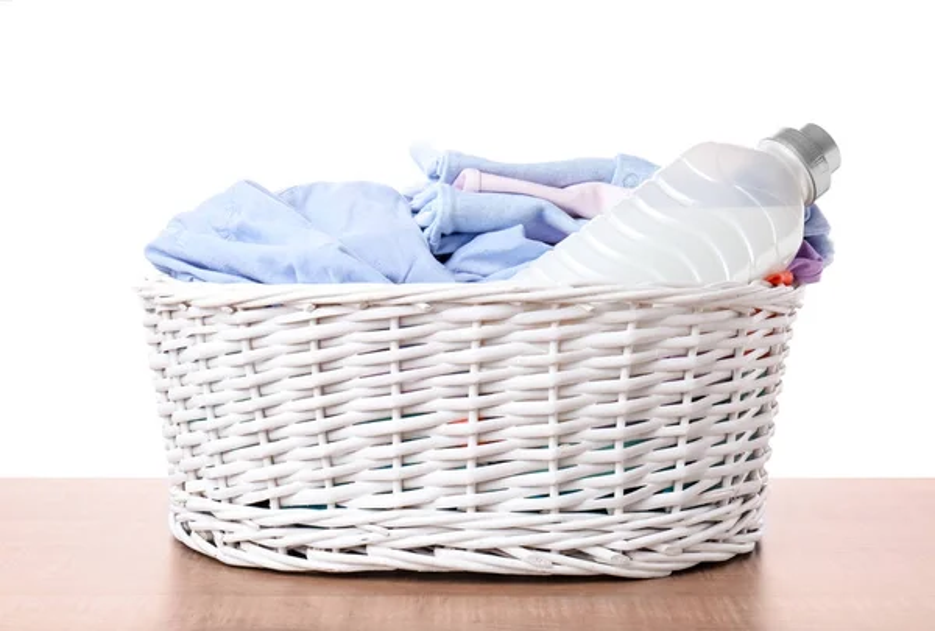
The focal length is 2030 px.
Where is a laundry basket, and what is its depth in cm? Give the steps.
Position in the image: (468, 423)
Endpoints: (164, 423), (772, 427)
Span in the image = sqrt((772 - 164)^2 + (427 - 423)^2) = 608 px
Physical span: about 40.3 cm
Distance = focal length * physical span / span in the image = 2030 * 40.3 / 608 = 134.6 cm
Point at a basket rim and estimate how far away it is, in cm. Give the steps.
Position in the image: (462, 293)
Endpoints: (134, 289), (803, 293)
Span in the image = sqrt((803 - 134)^2 + (293 - 289)^2) = 669 px
Physical span: about 43.5 cm
Distance = focal length * physical span / span in the image = 2030 * 43.5 / 669 = 132.0 cm
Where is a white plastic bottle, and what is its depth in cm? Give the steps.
Position in the image: (702, 218)
Endpoints: (518, 281), (839, 165)
Span in the image = sqrt((839 - 518)^2 + (281 - 165)^2) = 341 px
Physical span: about 23.7 cm
Distance = focal length * physical span / span in the image = 2030 * 23.7 / 341 = 141.1 cm
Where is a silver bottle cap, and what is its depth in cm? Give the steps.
Position in the image: (812, 153)
Endpoints: (789, 128), (829, 186)
Span in the image = sqrt((829 - 789)^2 + (186 - 128)^2) = 70 px
Physical span: about 5.0 cm
Distance = focal length * physical span / span in the image = 2030 * 5.0 / 70 = 145.0 cm
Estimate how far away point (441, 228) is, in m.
1.456
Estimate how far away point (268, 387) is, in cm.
136.4
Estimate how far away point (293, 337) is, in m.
1.336
